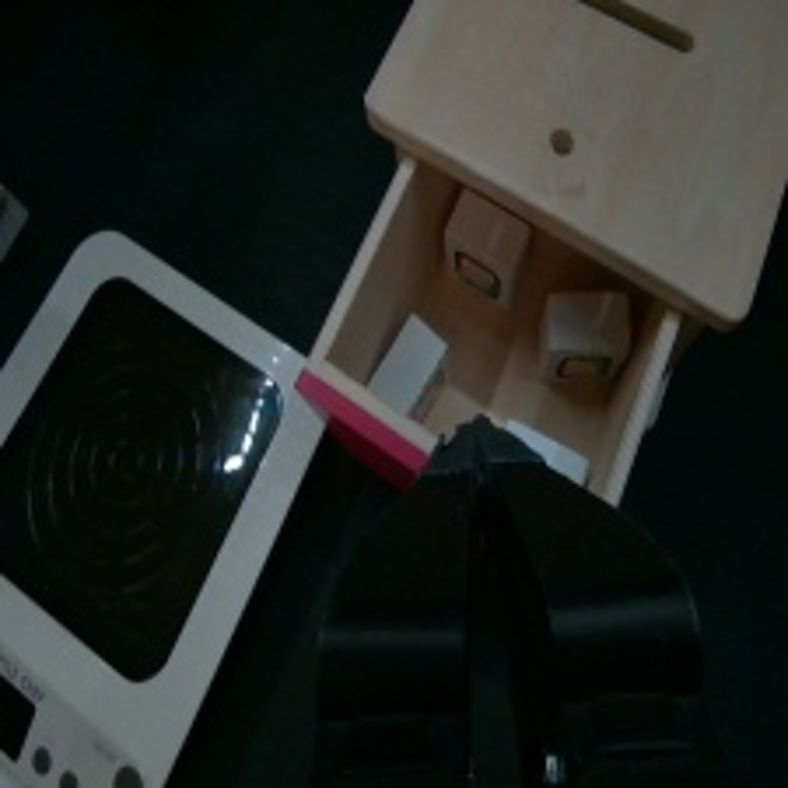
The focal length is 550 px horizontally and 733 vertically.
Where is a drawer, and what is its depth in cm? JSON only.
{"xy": [401, 267], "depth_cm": 23.1}
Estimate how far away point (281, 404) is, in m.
0.244
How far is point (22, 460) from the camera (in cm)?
24.1
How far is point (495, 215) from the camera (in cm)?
24.7
